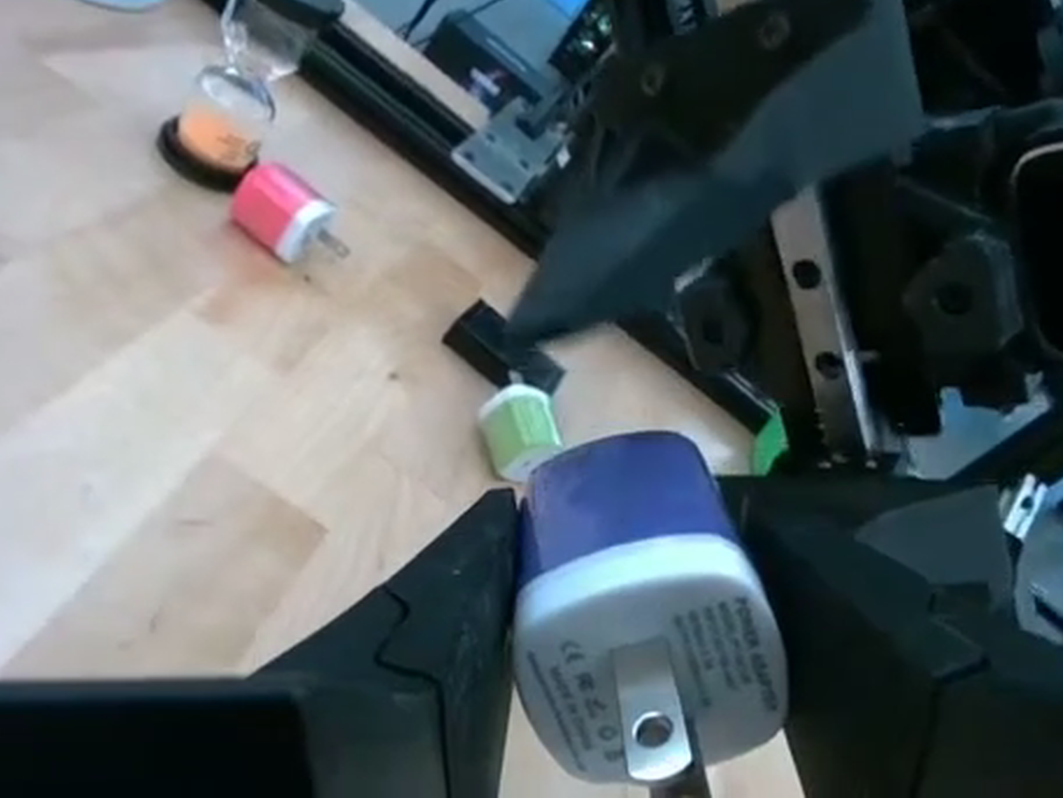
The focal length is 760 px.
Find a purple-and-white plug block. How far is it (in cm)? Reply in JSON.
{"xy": [622, 571], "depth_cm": 8.0}
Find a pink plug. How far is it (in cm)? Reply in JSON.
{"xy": [284, 212], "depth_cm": 32.9}
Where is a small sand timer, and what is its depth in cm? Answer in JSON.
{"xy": [229, 101], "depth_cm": 33.9}
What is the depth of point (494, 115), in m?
0.59
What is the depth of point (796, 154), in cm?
11.6
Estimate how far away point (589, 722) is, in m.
0.08
